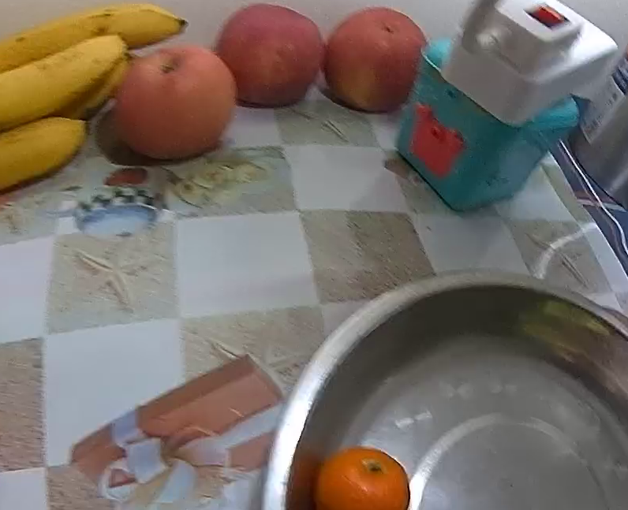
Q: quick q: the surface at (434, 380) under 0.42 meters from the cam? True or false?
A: True.
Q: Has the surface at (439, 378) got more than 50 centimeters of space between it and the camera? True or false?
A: False.
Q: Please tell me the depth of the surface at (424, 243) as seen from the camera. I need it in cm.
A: Depth: 27 centimeters.
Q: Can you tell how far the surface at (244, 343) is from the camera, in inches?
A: Around 9 inches.
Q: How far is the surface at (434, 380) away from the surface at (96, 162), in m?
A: About 0.24 meters, straight-line.
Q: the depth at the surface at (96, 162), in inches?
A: The depth is 11 inches.
